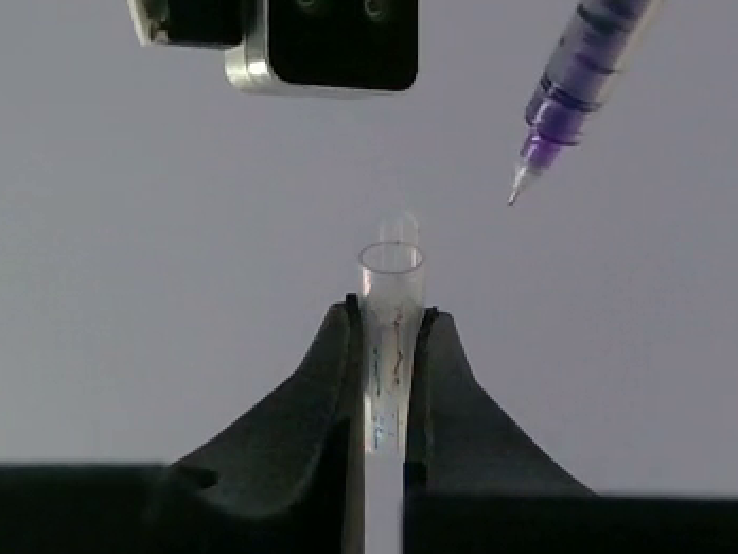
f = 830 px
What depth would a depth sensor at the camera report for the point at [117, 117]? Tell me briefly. I'd say 0.679 m.
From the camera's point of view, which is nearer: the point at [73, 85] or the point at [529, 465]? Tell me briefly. Looks like the point at [529, 465].
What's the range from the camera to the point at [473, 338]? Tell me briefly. 0.637 m, roughly.
